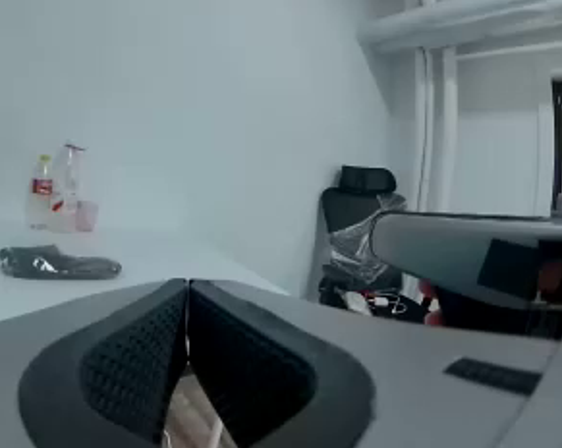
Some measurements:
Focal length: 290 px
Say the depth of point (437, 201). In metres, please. Its depth is about 1.951 m.
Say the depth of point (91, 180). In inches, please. Roughly 34.2 in.
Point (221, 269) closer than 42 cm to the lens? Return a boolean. false
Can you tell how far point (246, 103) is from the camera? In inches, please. Roughly 50.0 in.
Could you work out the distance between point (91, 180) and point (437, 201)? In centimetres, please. Just about 199.6 cm.
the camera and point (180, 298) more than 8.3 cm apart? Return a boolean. true
